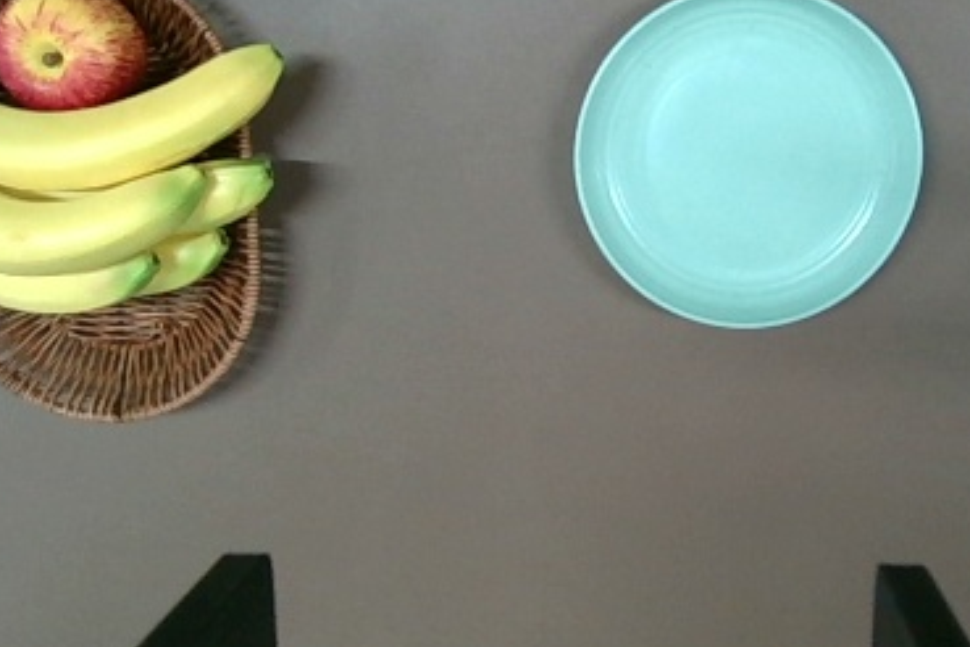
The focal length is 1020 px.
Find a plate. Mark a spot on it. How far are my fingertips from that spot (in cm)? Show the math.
Where the fingertips would meet: pixel (575, 620), depth ~ 16.4 cm
Plate: pixel (753, 153), depth ~ 59.9 cm
Ahead = object depth - fingertip depth = 59.9 - 16.4 = 43.5 cm
Right of the fingertips ~ 7.7 cm
Down from the fingertips ~ -11.0 cm
Total distance = sqrt(ahead**2 + right**2 + down**2) = sqrt(43.5**2 + 7.7**2 + (-11.0)**2) = 45.5 cm
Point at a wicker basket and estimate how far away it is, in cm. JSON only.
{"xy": [103, 356], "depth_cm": 63.1}
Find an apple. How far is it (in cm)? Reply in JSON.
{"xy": [64, 46], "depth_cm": 53.1}
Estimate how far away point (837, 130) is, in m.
0.593
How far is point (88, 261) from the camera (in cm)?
52.7
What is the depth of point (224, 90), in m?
0.539
